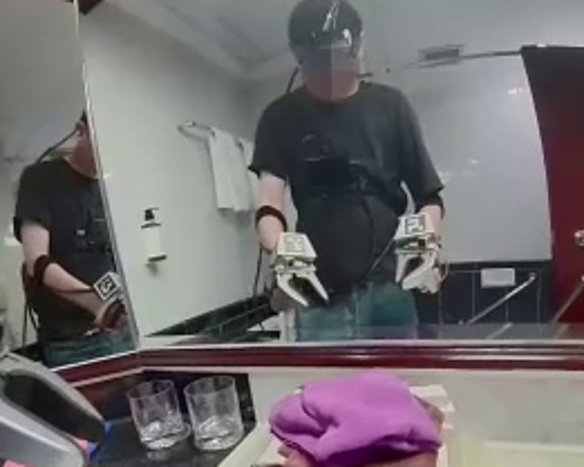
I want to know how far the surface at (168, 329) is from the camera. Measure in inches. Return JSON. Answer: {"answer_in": 41.3}
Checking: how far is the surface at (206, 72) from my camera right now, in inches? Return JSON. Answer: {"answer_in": 64.8}
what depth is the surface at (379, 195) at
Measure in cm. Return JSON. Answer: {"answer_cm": 105.4}
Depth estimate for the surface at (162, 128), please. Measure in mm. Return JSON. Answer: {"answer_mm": 1254}
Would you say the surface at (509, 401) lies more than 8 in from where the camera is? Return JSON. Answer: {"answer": true}
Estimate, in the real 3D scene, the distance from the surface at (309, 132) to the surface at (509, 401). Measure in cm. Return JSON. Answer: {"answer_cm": 91.0}
